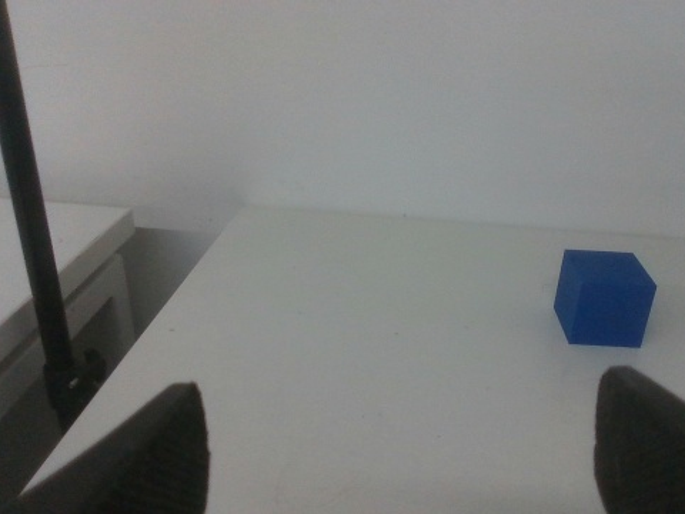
end effector lateral offset to the blue cube ... right 0.15 m
fingertip approach offset of the blue cube ... 0.31 m
the thin black pole from gripper fingertips ... 0.41 m
